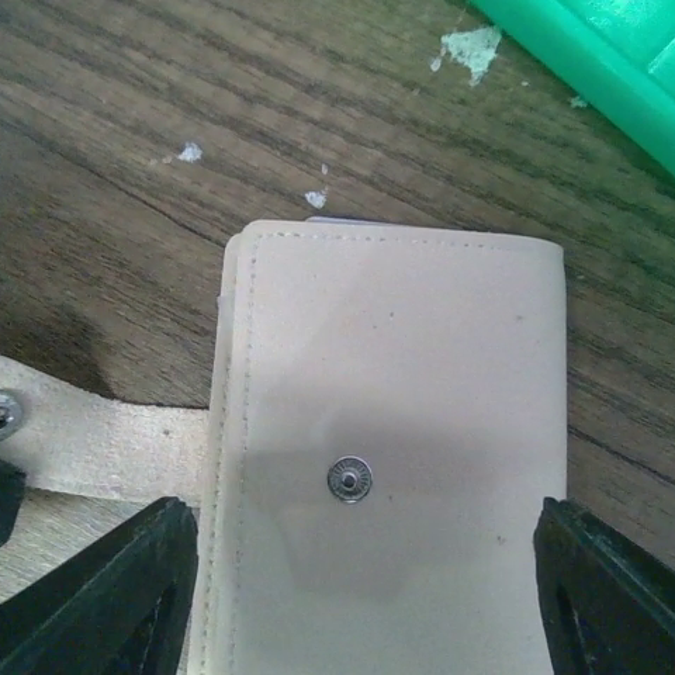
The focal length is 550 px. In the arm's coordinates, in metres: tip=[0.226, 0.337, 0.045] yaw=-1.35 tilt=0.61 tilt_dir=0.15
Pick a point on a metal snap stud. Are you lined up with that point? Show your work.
Metal snap stud: pixel (349, 478)
Going straight down, the gripper lands at: (363, 521)
Error right in the picture: about -0.003 m
Error up in the picture: about 0.009 m
Picture right, in the arm's axes = (cos(yaw), sin(yaw)) = (cos(-1.35), sin(-1.35)) = (0.219, -0.976)
Picture up, in the arm's axes = (-sin(yaw), cos(yaw)) = (0.976, 0.219)
Move = error right * picture right + error up * picture up = -0.003 * (0.219, -0.976) + 0.009 * (0.976, 0.219) = (0.008, 0.005) m
Goal = tip + move = (0.226, 0.337) + (0.008, 0.005) = (0.234, 0.342) m
Distance to move = sqrt(0.008^2 + 0.005^2) = 0.009 m
Lined up (within 0.02 m)? 0.009 < 0.02, so yes
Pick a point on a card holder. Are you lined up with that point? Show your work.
Card holder: pixel (391, 367)
Going straight down, the gripper lands at: (363, 521)
Error right in the picture: about 0.006 m
Error up in the picture: about 0.031 m
Picture right, in the arm's axes = (cos(yaw), sin(yaw)) = (cos(-1.35), sin(-1.35)) = (0.219, -0.976)
Picture up, in the arm's axes = (-sin(yaw), cos(yaw)) = (0.976, 0.219)
Move = error right * picture right + error up * picture up = 0.006 * (0.219, -0.976) + 0.031 * (0.976, 0.219) = (0.032, 0.001) m
Goal = tip + move = (0.226, 0.337) + (0.032, 0.001) = (0.258, 0.338) m
Distance to move = sqrt(0.032^2 + 0.001^2) = 0.032 m
Lined up (within 0.02 m)? 0.032 >= 0.02, so no
